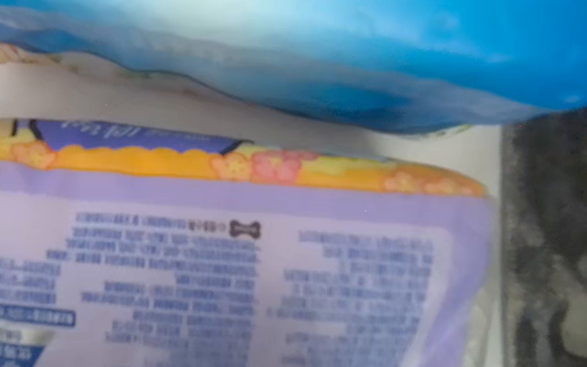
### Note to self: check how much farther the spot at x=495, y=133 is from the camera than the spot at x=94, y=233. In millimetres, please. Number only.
79

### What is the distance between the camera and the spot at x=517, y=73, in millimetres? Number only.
82

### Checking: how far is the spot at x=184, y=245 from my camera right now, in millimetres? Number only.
78

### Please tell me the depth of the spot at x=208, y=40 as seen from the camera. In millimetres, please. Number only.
77

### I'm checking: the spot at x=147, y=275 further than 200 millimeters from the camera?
No.

